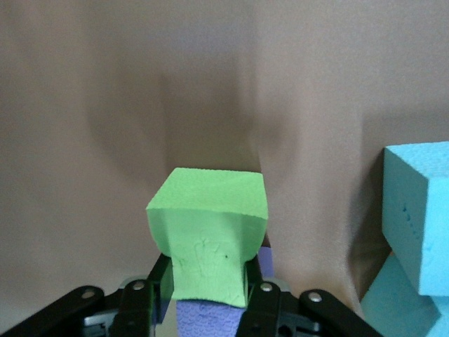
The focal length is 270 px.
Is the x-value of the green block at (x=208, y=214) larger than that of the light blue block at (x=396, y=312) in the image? No.
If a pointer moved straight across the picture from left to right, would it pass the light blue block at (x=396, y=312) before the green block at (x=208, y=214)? No.
